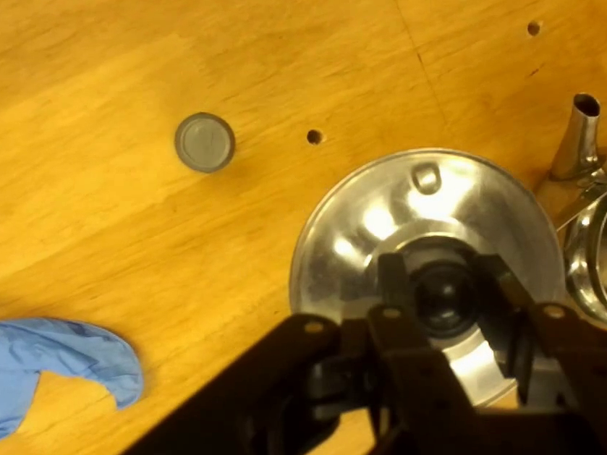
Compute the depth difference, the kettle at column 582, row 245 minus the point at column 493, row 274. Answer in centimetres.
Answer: 13.2 centimeters more distance.
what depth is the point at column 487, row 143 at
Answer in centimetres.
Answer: Looks like 33.8 centimeters.
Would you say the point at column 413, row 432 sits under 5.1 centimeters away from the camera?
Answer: no
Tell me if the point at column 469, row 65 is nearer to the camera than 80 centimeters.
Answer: yes
